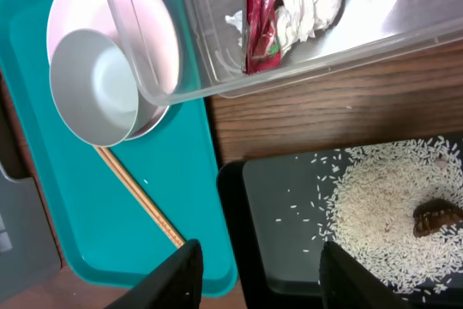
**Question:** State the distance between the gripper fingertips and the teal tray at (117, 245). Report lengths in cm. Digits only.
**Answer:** 39.7

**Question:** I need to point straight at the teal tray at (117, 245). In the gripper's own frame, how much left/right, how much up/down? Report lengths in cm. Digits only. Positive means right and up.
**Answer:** [-21.5, -22.6]

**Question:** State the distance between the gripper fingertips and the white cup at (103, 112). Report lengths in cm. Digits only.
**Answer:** 32.7

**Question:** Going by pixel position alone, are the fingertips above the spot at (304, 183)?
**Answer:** no

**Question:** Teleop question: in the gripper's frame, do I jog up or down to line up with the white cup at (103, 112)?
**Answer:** down

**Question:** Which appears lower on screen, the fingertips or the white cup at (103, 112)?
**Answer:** the fingertips

